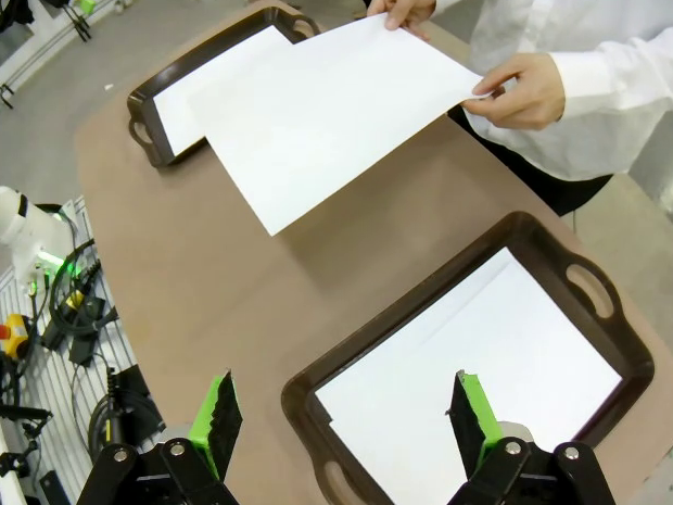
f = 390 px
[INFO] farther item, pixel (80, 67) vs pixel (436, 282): Pixel (80, 67).
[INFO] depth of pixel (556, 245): 44 centimetres.
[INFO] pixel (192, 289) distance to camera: 53 centimetres.
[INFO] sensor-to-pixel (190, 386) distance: 48 centimetres.
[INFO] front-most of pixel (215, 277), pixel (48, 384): Pixel (215, 277).
